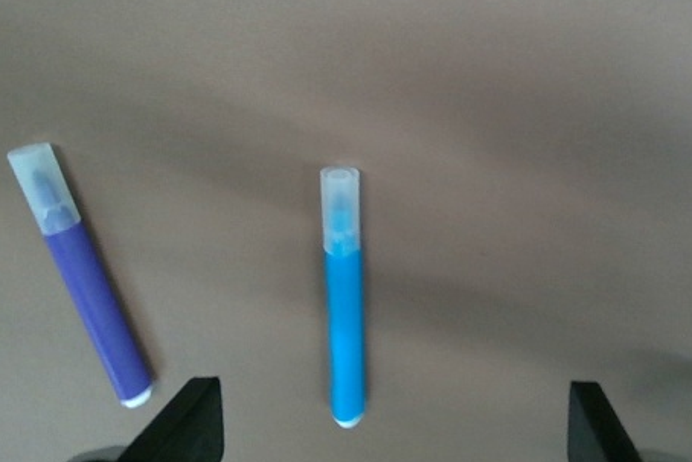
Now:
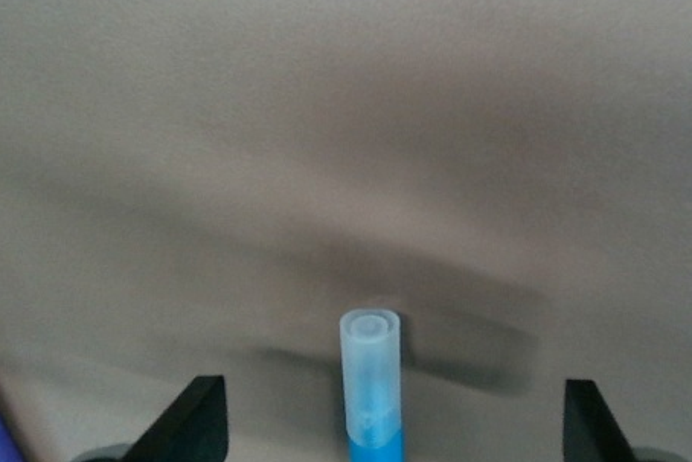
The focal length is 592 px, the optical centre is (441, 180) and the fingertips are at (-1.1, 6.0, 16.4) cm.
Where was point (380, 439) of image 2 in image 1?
[345, 250]
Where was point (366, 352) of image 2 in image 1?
[337, 192]
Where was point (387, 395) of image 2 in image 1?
[350, 222]
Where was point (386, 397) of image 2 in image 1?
[349, 223]
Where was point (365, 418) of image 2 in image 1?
[335, 236]
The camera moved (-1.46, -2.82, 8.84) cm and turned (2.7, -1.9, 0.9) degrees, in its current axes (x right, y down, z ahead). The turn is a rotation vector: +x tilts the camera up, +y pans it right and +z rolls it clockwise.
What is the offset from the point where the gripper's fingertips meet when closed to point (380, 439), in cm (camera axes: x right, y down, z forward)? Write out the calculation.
Match in image 1: (345, 250)
Lens distortion: small
Without the rotation = (345, 250) rotated by (-2.7, 1.9, -0.9) degrees = (366, 279)
Disparity in y = 279 - 439 = -160 px
Pixels from centre = 279 - 180 = 99 px
Depth = (focal length · move down - pixels from centre · move ahead) / disparity = (592 · (-2.82) - 99 · 8.84) / (-160) = (-1669.44 - 875.16) / (-160) = -2544.6 / (-160) = 15.9 cm
Right of the camera = (x - centre x) · depth / focal length = (380 - 441) · 15.9 / 592 = -1.6 cm
Down from the camera = (y - centre y) · depth / focal length = (439 - 180) · 15.9 / 592 = 7.0 cm
Offset = (right, down, depth) - fingertips = (-1.6, 7.0, 15.9) - (-1.1, 6.0, 16.4) = (-0.5, 1.0, -0.5) cm
Is that point where the fingertips would close? yes
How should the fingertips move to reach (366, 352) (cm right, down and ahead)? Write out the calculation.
Match in image 1: (337, 192)
Lens distortion: small
Without the rotation = (337, 192) rotated by (-2.7, 1.9, -0.9) degrees = (357, 221)
Disparity in y = 221 - 352 = -131 px
Pixels from centre = 221 - 180 = 41 px
Depth = (focal length · move down - pixels from centre · move ahead) / disparity = (592 · (-2.82) - 41 · 8.84) / (-131) = (-1669.44 - 362.44) / (-131) = -2031.88 / (-131) = 15.5 cm
Right of the camera = (x - centre x) · depth / focal length = (366 - 441) · 15.5 / 592 = -2.0 cm
Down from the camera = (y - centre y) · depth / focal length = (352 - 180) · 15.5 / 592 = 4.5 cm
Offset = (right, down, depth) - fingertips = (-2.0, 4.5, 15.5) - (-1.1, 6.0, 16.4) = (-0.9, -1.5, -0.9) cm
Is that point where the fingertips would close? maybe
